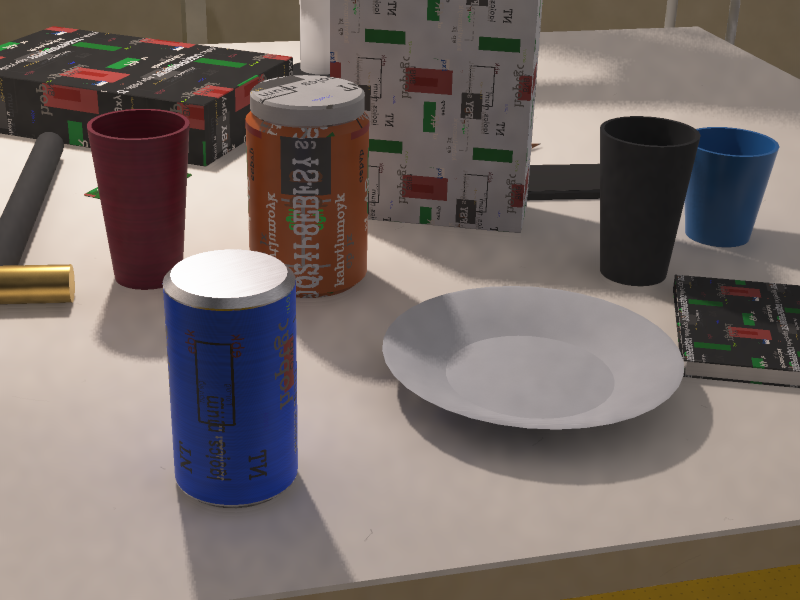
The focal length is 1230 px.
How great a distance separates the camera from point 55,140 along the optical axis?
1.093 m

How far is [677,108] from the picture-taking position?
1310mm

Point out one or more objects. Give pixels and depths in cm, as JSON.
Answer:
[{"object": "plate", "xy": [533, 357], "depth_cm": 79.3}]

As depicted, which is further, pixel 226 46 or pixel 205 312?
pixel 226 46

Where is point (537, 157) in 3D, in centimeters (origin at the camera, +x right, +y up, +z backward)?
(12.9, 13.3, -115.6)

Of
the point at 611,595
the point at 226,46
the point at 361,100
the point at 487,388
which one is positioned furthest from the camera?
the point at 611,595

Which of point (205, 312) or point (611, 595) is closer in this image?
point (205, 312)

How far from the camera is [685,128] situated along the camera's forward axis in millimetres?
892

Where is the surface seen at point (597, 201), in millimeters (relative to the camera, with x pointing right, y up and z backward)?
(169, 84, -1057)

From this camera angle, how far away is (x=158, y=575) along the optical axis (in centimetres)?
59.3

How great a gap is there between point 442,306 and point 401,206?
192mm

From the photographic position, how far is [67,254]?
36.56 inches

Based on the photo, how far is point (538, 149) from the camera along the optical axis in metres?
1.177

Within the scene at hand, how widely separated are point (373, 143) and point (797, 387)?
1.255 ft

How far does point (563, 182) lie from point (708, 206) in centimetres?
15.3

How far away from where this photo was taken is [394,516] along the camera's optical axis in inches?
25.25

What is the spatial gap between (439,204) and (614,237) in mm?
160

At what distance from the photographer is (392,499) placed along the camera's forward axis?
655 mm
